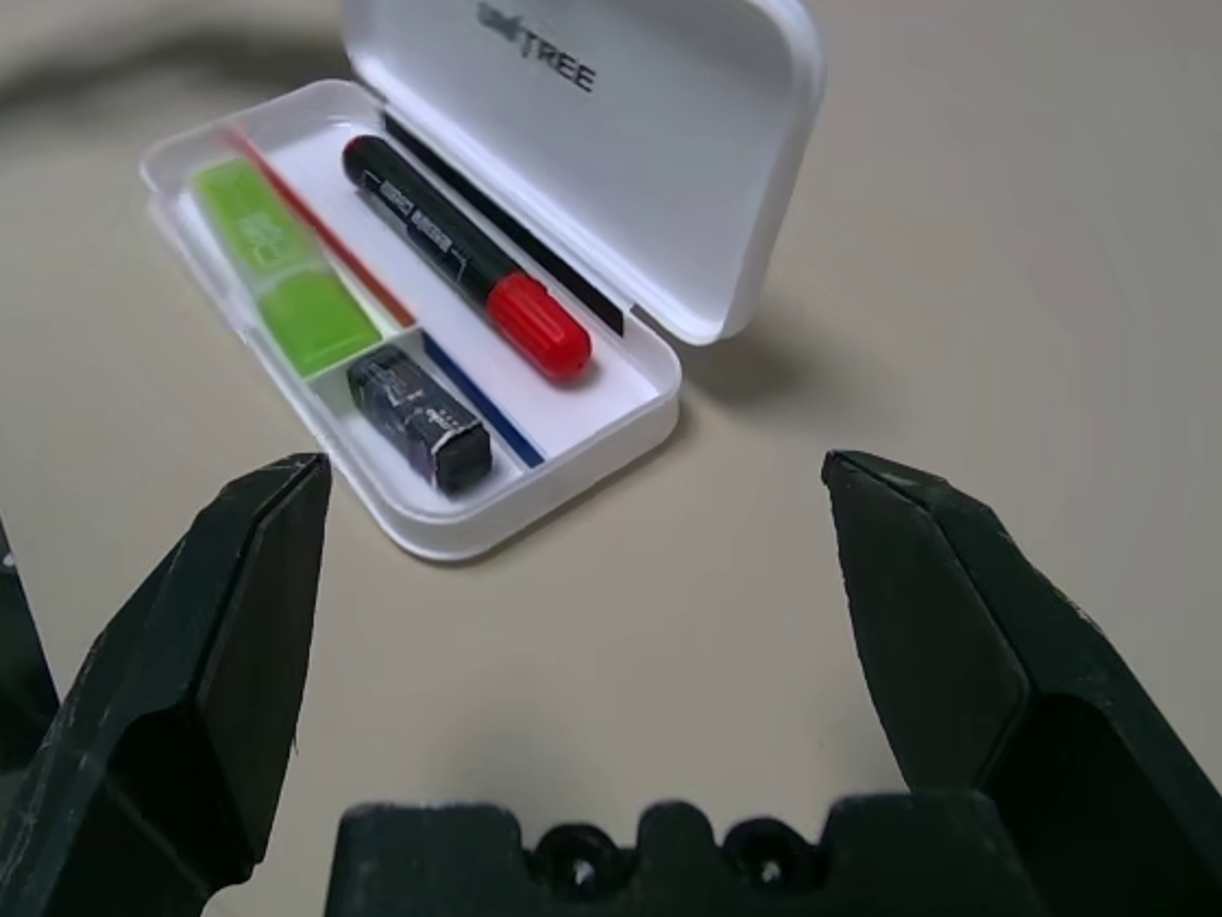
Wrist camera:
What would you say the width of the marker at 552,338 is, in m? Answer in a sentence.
A gripper closing on the marker at 552,338 needs an opening of about 0.017 m.
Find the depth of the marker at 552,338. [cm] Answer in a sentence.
The camera sees the marker at 552,338 at a depth of 22.8 cm.
